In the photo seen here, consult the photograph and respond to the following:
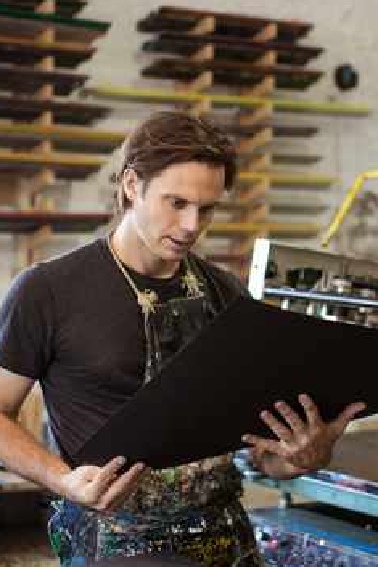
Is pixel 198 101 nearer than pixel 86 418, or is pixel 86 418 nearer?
pixel 86 418

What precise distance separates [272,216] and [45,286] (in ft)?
9.56

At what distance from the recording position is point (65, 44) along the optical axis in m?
4.02

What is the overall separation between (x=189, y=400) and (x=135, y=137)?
688 mm

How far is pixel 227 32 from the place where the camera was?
4513 mm

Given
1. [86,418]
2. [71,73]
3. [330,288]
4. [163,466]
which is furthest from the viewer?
[71,73]

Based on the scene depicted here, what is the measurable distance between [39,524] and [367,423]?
5.00 feet

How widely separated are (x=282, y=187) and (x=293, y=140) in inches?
8.3

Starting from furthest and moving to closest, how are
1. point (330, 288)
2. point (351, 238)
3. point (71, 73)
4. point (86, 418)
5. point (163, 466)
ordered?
point (351, 238)
point (71, 73)
point (330, 288)
point (86, 418)
point (163, 466)

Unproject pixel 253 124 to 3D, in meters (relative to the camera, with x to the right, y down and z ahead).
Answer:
(0.25, -0.62, 4.59)

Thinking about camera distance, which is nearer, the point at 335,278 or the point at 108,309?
the point at 108,309

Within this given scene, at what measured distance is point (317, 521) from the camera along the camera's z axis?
265 cm

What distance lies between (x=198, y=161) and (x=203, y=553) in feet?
2.08

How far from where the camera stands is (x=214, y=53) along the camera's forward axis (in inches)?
176

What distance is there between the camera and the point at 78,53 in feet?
13.0

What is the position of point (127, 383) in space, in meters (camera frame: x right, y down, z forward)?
(-0.10, 0.16, 1.96)

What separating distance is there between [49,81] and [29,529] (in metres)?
1.49

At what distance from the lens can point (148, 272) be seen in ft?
6.67

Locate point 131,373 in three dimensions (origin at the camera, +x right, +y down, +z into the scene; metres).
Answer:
(-0.09, 0.15, 1.97)

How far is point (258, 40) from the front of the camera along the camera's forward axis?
176 inches

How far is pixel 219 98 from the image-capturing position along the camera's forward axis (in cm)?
443

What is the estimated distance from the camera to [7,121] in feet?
13.3

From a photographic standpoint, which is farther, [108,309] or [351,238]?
[351,238]
